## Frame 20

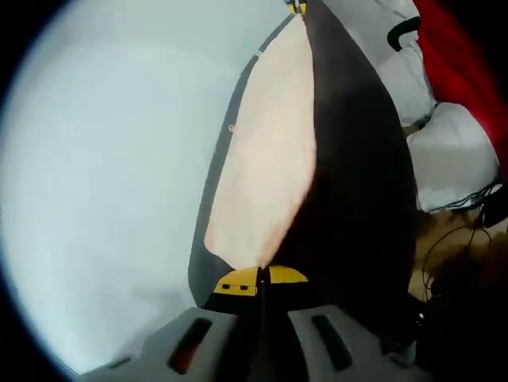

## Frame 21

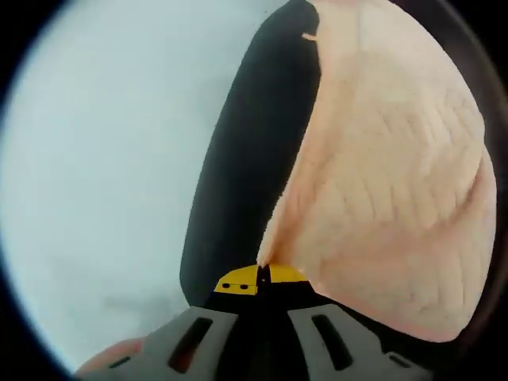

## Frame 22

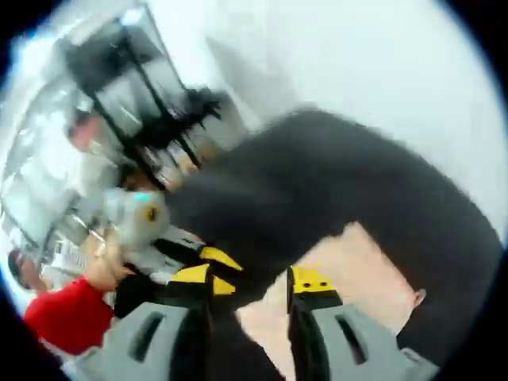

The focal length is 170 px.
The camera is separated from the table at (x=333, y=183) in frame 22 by 12.0 inches.
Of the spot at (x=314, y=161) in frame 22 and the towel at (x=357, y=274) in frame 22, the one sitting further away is the spot at (x=314, y=161) in frame 22.
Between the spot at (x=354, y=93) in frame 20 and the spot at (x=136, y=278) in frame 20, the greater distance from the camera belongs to the spot at (x=136, y=278) in frame 20.
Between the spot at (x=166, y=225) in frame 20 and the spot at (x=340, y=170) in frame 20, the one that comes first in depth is the spot at (x=340, y=170) in frame 20.
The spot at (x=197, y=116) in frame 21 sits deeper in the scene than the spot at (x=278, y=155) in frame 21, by 8.4 inches.
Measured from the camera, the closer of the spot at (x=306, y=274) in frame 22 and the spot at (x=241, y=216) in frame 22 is the spot at (x=306, y=274) in frame 22.
